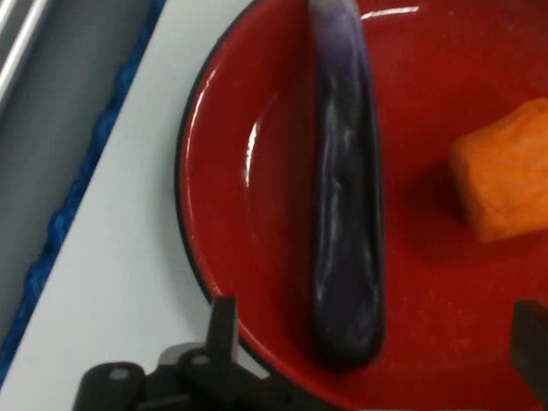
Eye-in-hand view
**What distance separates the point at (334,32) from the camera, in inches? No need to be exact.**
12 in

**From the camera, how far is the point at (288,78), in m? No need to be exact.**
0.34 m

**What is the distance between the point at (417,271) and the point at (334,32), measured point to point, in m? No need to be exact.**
0.13 m

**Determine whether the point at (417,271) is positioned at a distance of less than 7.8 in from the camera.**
No

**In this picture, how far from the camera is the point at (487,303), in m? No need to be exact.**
0.30 m

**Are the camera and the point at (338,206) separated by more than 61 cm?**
No

